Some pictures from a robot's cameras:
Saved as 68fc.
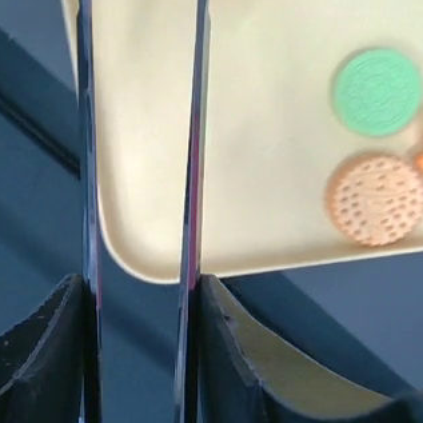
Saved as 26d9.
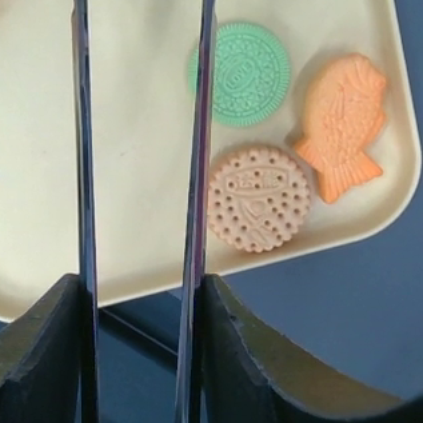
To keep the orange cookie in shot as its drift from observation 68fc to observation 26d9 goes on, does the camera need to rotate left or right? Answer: left
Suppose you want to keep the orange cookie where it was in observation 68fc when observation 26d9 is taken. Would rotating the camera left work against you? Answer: no
